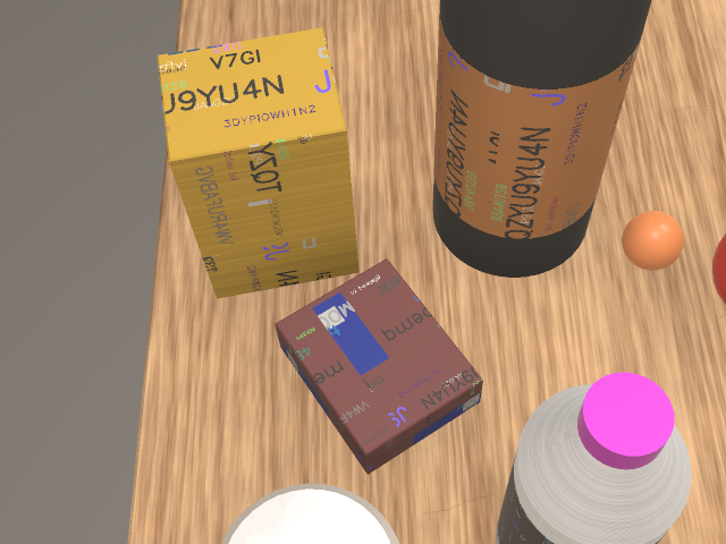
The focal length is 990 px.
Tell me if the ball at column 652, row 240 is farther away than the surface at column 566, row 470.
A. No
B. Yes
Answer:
B. Yes
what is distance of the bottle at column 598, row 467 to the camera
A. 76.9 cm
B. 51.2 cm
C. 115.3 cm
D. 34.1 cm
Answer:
D. 34.1 cm
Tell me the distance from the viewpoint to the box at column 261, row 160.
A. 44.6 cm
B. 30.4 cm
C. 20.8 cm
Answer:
A. 44.6 cm
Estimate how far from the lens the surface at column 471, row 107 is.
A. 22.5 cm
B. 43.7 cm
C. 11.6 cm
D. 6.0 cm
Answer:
B. 43.7 cm
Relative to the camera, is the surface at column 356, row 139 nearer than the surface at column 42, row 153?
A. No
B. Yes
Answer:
B. Yes
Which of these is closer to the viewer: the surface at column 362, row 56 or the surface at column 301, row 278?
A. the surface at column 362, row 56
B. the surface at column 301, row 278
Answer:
B. the surface at column 301, row 278
